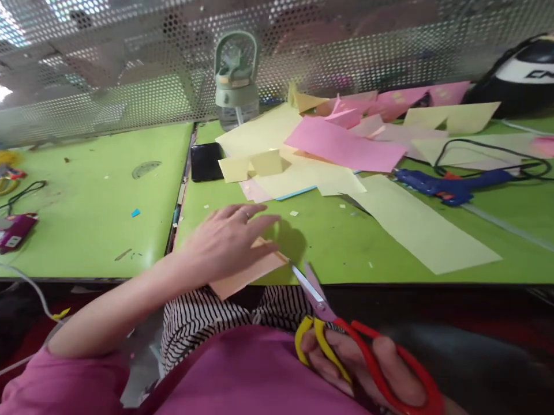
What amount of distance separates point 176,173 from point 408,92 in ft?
1.862

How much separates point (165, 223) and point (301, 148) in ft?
1.130

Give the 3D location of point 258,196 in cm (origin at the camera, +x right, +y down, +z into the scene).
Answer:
(-3.6, -2.7, 35.4)

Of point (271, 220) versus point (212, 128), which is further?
point (212, 128)

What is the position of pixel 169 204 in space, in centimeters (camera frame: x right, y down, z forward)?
(-21.5, -0.9, 32.9)

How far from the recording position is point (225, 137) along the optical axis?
454 mm

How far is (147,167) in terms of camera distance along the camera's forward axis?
15.36 inches

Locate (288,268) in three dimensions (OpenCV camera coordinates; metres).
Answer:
(0.013, 0.112, 0.275)

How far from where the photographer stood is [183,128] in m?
0.484

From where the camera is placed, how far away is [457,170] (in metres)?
0.417

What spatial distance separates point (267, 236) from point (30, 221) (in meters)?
0.544

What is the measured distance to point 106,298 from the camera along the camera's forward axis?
0.155m

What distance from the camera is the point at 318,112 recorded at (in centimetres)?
50.2

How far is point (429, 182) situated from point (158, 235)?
18.25 inches

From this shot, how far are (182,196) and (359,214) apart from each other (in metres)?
0.320

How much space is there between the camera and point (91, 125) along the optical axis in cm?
50.5

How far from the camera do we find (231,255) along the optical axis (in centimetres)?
17.7

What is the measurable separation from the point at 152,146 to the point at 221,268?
0.499 metres

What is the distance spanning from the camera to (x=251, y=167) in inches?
15.14
